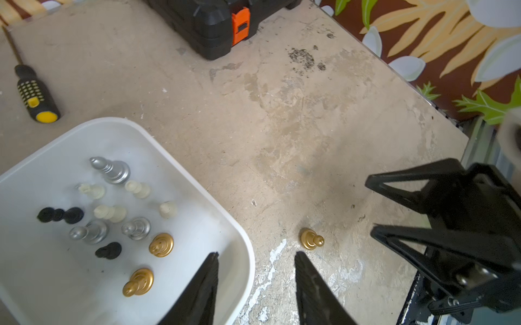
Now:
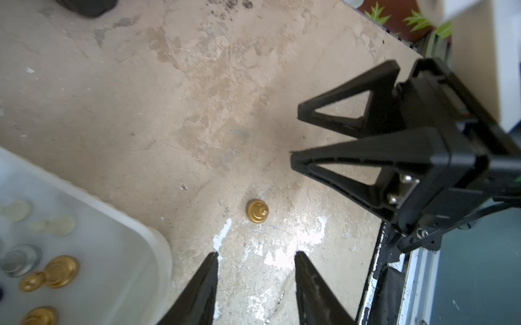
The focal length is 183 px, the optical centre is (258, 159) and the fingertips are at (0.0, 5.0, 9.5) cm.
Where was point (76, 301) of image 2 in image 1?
[168, 272]
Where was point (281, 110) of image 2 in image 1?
[338, 158]
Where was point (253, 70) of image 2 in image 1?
[319, 120]
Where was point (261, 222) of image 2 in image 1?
[310, 250]
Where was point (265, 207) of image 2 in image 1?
[317, 237]
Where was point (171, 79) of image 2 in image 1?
[256, 115]
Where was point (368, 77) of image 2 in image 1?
[436, 170]
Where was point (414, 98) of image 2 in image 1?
[480, 200]
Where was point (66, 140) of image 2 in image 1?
[179, 145]
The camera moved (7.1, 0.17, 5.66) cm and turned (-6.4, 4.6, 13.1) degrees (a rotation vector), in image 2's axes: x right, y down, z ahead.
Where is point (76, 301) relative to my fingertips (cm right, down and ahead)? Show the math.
Same point in image 1: (168, 272)
Lens distortion: small
With the camera's turn undone = (168, 272) rotated by (6.4, -4.6, -13.1) degrees = (181, 267)
Disparity in x = 181 - 76 = 105 px
Pixels from centre = 181 - 258 = -77 px
Depth = (focal length * move right - pixels from centre * move ahead) / disparity = (183 * 7.1 - (-77) * 5.66) / 105 = (1299.3 - (-435.82)) / 105 = 1735.12 / 105 = 16.5 cm
Right of the camera ≈ -16.5 cm
Down from the camera ≈ 12.0 cm
Offset = (right, down, depth) - fingertips = (-16.5, 12.0, 16.5) - (0.0, 5.0, 9.5) = (-16.5, 7.0, 7.0) cm
If I closed now, would that point be between the fingertips? no
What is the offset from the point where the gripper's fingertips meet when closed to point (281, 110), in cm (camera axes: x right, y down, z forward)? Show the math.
Same point in image 1: (338, 158)
Lens distortion: small
With the camera's turn undone = (338, 158) rotated by (6.4, -4.6, -13.1) degrees = (317, 122)
Disparity in x = 317 - 281 = 36 px
Pixels from centre = 317 - 258 = 59 px
Depth = (focal length * move right - pixels from centre * move ahead) / disparity = (183 * 7.1 - 59 * 5.66) / 36 = (1299.3 - 333.94) / 36 = 965.36 / 36 = 26.8 cm
Right of the camera ≈ 3.4 cm
Down from the camera ≈ -6.8 cm
Offset = (right, down, depth) - fingertips = (3.4, -6.8, 26.8) - (0.0, 5.0, 9.5) = (3.4, -11.8, 17.3) cm
If I closed now, would that point be between the fingertips? no
